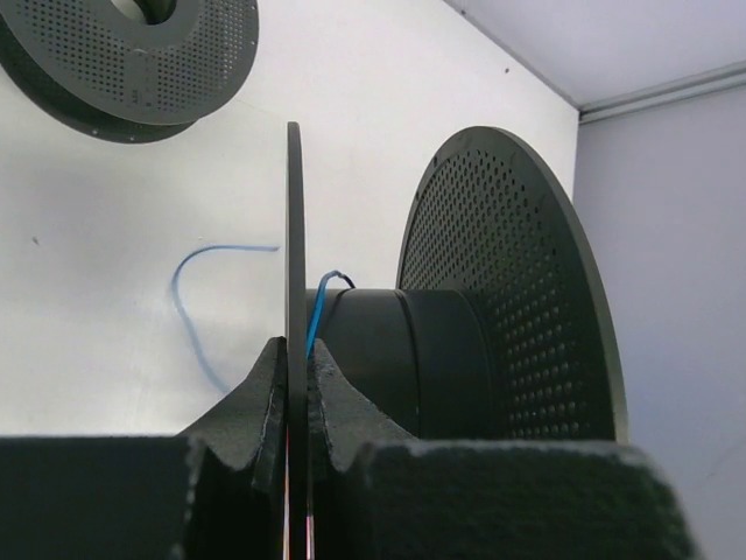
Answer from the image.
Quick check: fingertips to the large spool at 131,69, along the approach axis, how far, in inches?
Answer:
10.4
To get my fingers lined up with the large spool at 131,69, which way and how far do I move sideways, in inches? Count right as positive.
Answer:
-4.9
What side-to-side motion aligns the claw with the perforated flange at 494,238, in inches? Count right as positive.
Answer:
+2.6
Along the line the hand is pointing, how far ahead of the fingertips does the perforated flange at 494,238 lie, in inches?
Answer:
1.6
